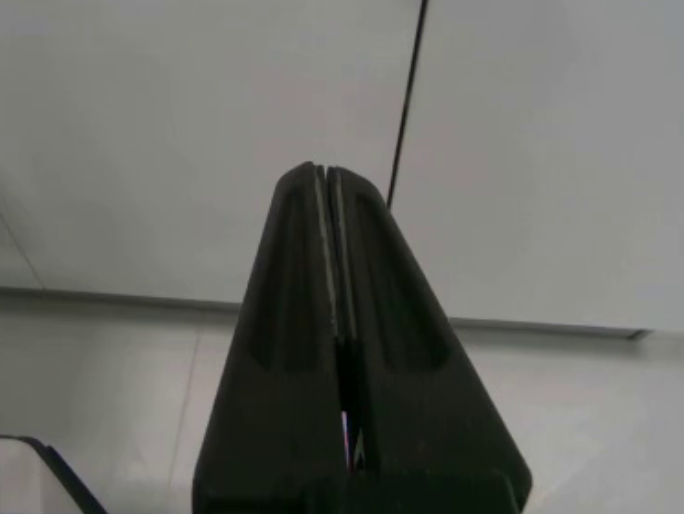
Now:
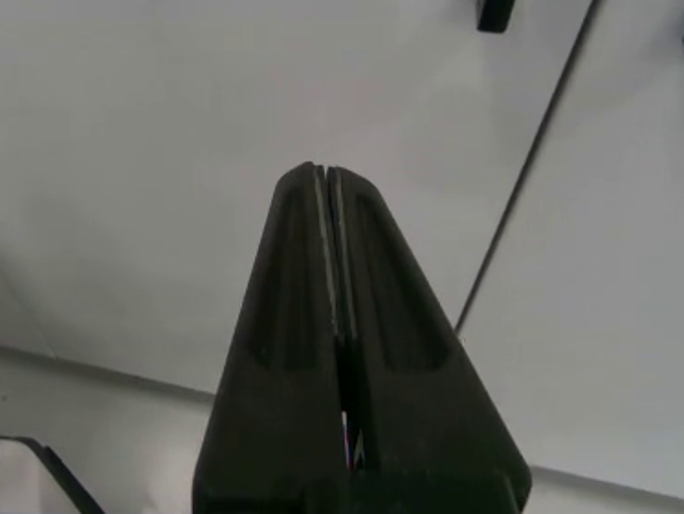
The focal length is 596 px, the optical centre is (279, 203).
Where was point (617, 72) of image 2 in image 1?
out of view
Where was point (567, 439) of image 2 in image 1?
[498, 287]
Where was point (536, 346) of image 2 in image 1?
[457, 188]
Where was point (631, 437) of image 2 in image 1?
[548, 272]
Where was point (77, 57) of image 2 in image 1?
out of view
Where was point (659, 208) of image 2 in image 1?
[524, 31]
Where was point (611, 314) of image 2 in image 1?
[509, 143]
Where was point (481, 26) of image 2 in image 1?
out of view
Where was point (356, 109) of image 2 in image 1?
out of view
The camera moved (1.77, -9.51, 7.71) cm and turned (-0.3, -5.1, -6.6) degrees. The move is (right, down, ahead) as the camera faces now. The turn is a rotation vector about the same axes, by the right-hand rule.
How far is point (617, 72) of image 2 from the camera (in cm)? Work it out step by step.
In image 1: out of view, so can't triangulate
Estimated depth ~ 23.6 cm
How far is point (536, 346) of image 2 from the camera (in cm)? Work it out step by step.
In image 1: (457, 188)
Lens distortion: small
Without the rotation = (457, 188) rotated by (0.3, 5.1, 6.6) degrees = (517, 209)
Parallax in y = 209 - 346 = -137 px
Pixels from centre = 209 - 203 = 6 px
Depth = (focal length * move down - pixels from centre * move ahead) / parallax = (596 * (-9.51) - 6 * 7.71) / (-137) = (-5667.96 - 46.26) / (-137) = -5714.22 / (-137) = 41.7 cm
